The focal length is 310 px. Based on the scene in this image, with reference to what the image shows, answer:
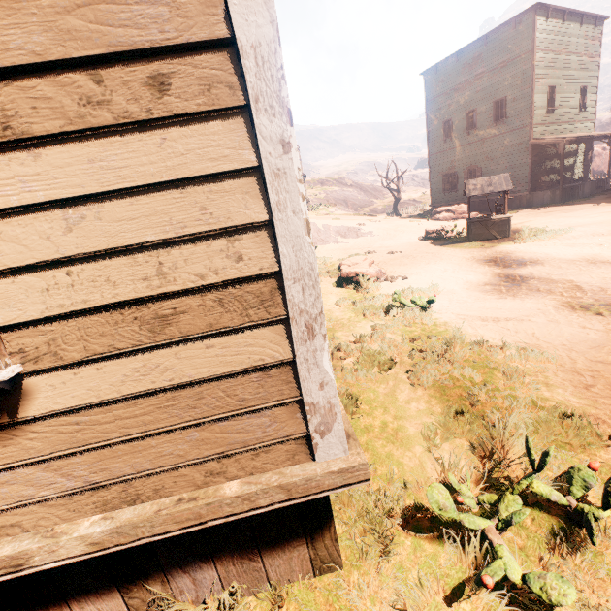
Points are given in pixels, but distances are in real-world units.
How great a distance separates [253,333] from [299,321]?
22cm

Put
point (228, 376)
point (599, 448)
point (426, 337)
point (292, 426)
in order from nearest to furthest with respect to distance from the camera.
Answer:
1. point (228, 376)
2. point (292, 426)
3. point (599, 448)
4. point (426, 337)

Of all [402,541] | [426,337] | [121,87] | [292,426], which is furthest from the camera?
[426,337]

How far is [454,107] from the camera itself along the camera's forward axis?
23331mm

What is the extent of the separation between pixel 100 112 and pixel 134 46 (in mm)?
253

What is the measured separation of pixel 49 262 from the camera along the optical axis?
48.3 inches

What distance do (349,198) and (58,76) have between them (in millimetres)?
48500

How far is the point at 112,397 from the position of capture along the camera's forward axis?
1401 millimetres

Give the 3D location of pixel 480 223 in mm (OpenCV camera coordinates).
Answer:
(6894, -3222, 12229)

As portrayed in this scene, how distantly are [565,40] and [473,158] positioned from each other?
7752mm

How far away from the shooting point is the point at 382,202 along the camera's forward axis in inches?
1843

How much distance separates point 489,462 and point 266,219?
2.68 m

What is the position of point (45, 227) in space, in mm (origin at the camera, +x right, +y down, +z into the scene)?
(-1004, -301, 1198)

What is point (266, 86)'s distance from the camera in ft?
3.80

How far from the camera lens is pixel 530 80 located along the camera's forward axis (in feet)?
62.0

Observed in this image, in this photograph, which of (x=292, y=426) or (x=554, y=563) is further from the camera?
(x=554, y=563)

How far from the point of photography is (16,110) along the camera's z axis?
109cm

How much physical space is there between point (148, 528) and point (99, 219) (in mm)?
1443

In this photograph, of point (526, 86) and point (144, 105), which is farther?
point (526, 86)

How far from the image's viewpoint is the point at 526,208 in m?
20.9

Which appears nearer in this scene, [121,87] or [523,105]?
[121,87]

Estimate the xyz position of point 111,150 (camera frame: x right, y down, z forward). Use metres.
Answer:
(-0.73, -0.58, 1.16)

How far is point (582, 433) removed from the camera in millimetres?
2695
